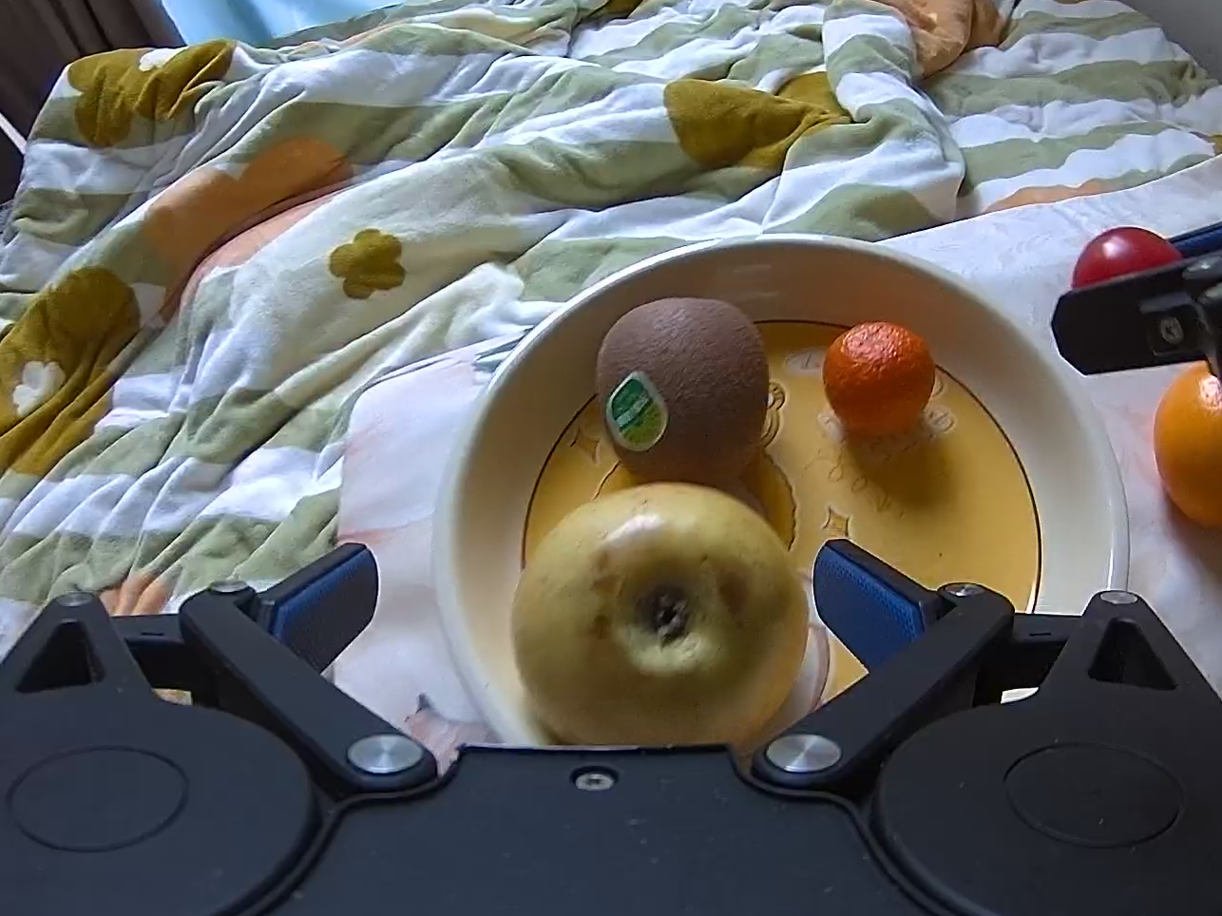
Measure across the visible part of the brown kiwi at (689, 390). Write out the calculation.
True span ≈ 5.0 cm
Opposite edges: (597, 385), (767, 396)
Span in pixels = √((767 - 597)² + (396 - 385)²) = 170 px
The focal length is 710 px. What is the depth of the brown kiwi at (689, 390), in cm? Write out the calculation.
Distance from the camera = focal length · true span / span in pixels = 710 · 5.0 / 170 = 20.9 cm
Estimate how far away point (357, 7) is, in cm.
119.5
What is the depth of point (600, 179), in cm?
60.7
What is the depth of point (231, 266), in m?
0.610
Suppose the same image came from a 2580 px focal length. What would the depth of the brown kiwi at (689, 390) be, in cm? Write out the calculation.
Distance from the camera = focal length · true span / span in pixels = 2580 · 5.0 / 170 = 75.9 cm
